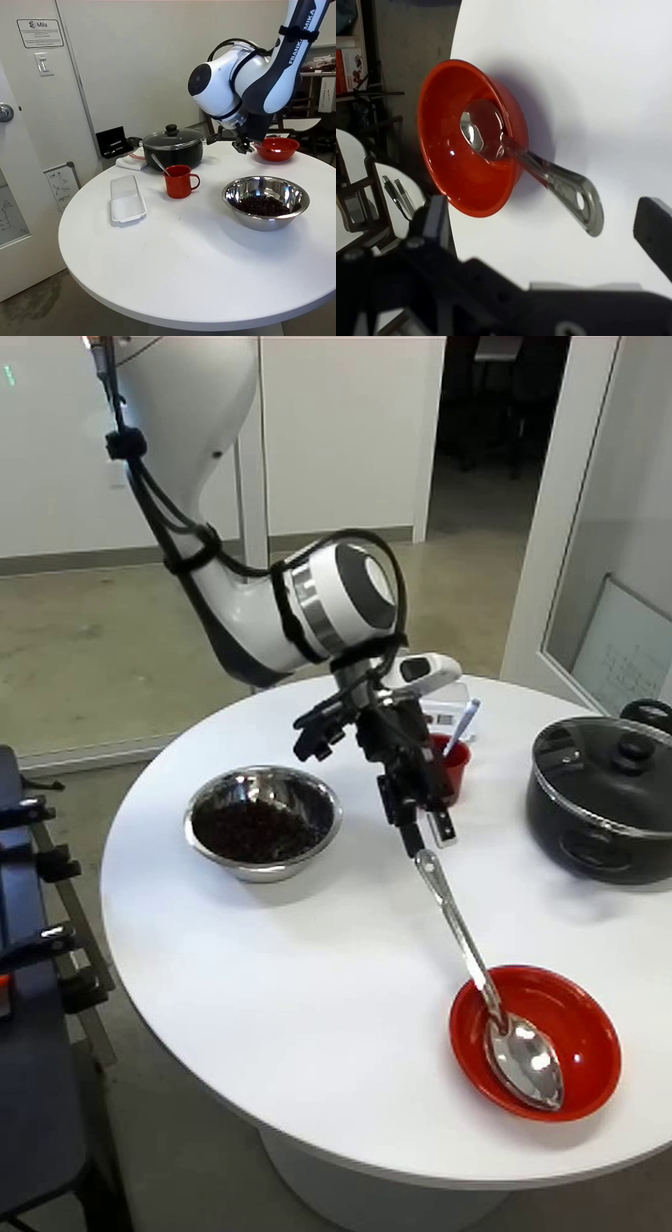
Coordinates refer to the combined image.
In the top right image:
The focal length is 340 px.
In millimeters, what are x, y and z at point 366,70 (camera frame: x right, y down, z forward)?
(-758, -537, 1831)

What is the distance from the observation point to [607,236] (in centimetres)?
32.1

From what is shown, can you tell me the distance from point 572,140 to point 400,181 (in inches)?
41.53

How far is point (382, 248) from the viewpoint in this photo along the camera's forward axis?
1.545 metres

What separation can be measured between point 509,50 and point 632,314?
0.300 m

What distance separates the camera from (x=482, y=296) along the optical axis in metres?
0.084

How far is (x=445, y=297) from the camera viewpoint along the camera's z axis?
0.094 metres

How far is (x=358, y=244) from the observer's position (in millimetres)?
1501

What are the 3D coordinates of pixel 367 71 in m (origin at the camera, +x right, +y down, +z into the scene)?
(-0.758, -0.531, 1.838)

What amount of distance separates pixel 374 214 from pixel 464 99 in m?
1.306

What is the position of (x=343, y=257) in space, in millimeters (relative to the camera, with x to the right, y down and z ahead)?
(-48, 27, 99)

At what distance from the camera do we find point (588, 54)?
0.939 feet

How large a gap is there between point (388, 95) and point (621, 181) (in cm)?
182.8

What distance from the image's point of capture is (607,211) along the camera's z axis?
314 mm

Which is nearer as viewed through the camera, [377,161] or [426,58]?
[377,161]

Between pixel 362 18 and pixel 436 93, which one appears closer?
pixel 436 93

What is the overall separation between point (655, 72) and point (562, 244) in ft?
0.628

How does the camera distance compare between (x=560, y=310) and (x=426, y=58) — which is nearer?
(x=560, y=310)

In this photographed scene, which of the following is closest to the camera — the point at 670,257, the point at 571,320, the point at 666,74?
the point at 571,320

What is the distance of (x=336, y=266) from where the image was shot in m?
0.095

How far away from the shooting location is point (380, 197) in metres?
1.464

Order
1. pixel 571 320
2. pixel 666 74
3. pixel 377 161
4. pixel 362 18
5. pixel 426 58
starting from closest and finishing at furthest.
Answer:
pixel 571 320 → pixel 666 74 → pixel 377 161 → pixel 426 58 → pixel 362 18

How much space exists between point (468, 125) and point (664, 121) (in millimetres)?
187
